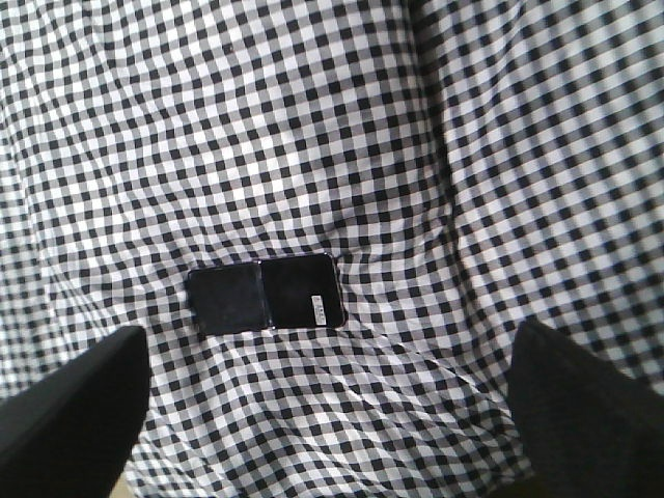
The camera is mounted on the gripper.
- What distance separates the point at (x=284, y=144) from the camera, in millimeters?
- 462 millimeters
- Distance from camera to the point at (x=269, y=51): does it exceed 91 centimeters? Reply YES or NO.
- NO
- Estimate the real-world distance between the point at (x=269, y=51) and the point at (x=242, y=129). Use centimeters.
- 7.3 centimeters
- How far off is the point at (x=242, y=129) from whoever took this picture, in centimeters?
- 46.9 centimeters
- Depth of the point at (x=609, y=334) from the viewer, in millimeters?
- 464 millimeters
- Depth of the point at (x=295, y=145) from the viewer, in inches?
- 18.1 inches
